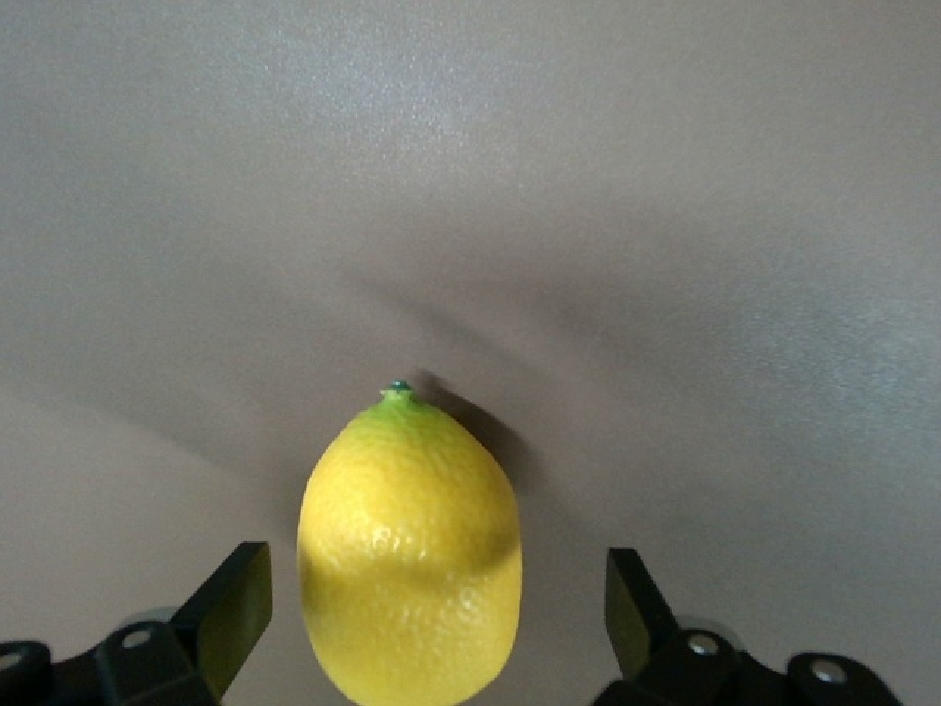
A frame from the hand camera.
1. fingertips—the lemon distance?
It's 0.037 meters.
